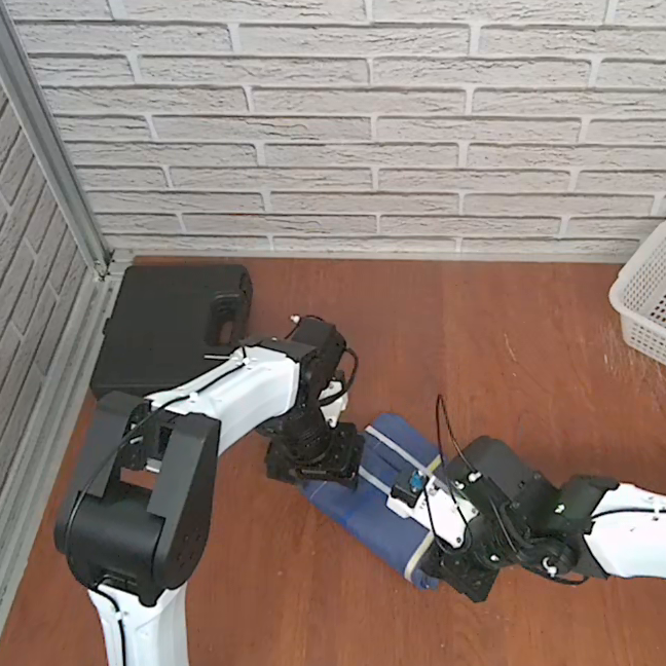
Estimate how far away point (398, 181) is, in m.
1.154
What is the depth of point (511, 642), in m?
0.856
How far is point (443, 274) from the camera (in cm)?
121.7
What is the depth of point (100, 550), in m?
0.524
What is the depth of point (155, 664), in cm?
58.7
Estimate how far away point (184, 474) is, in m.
0.526
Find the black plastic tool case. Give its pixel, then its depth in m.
(164, 319), 1.071 m
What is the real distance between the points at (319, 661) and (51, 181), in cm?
78.6
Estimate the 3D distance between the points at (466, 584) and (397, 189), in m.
0.637
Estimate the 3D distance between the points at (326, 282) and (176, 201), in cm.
27.0
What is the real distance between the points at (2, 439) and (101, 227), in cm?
39.1
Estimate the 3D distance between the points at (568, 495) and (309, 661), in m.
0.383
